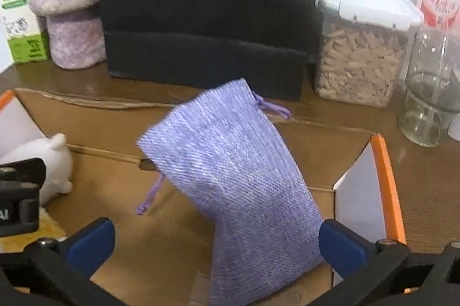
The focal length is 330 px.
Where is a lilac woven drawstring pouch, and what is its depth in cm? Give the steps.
Position in the image: (221, 151)
Edge pixels: (199, 96), (283, 286)
Size in pixels = sqrt((283 - 199)^2 + (286 - 96)^2) = 208 px
Physical size: about 13.9 cm
Depth = focal length * physical size / size in pixels = 330 * 13.9 / 208 = 22.1 cm
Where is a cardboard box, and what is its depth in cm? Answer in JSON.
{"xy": [157, 266], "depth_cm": 22.2}
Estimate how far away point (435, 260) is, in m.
0.077
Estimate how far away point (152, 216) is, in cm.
25.5
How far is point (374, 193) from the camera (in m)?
0.196
